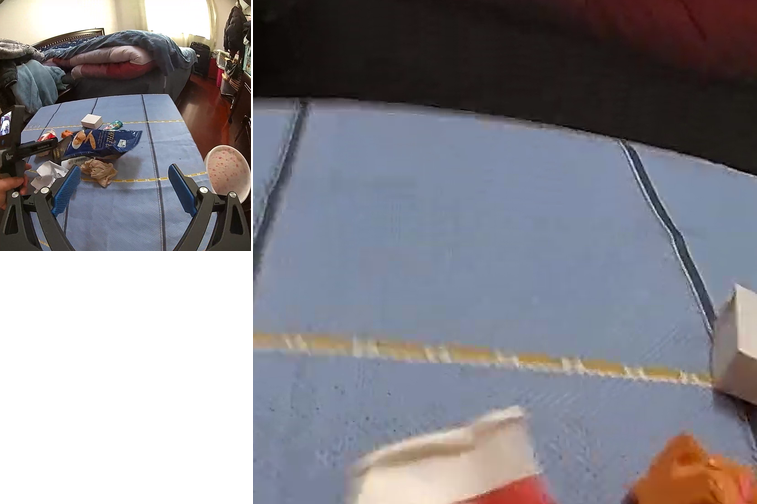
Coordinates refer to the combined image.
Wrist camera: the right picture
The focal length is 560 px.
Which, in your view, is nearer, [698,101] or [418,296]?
[418,296]

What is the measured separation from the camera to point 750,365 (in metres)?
0.16

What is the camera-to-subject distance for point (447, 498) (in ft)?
0.31

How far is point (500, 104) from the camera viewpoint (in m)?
0.49

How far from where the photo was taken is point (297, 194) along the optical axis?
20.5cm

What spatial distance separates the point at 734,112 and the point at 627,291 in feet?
0.94

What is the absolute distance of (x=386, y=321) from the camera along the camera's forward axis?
0.16 m

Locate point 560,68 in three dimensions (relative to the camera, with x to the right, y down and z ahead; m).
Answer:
(0.051, -0.155, 0.454)

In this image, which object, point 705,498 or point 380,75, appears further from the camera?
point 380,75

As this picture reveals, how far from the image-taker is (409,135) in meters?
0.25

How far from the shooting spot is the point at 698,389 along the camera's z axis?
0.561 feet

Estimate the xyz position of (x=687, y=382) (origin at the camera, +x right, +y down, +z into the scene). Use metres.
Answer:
(0.060, 0.039, 0.172)

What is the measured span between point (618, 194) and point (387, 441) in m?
0.16

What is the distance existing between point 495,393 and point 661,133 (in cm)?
34.4

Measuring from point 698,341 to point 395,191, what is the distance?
12.6cm

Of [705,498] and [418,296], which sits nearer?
[705,498]

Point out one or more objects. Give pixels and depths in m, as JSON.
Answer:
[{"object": "blue tablecloth", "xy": [433, 254], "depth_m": 0.192}]

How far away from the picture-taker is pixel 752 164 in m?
0.42
